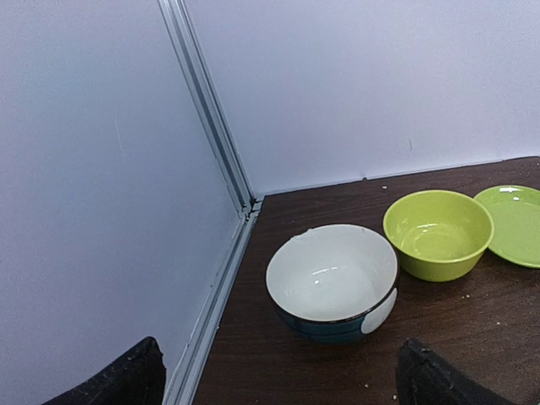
Sliding the camera sideways to centre the green plate at pixel column 512, row 206, which way should it move, left or right? Answer: Right
Suppose a fan blew on the green plate at pixel column 512, row 206 from the side that faces the centre of the picture. Which way would it get pushed, left or right? Answer: Right
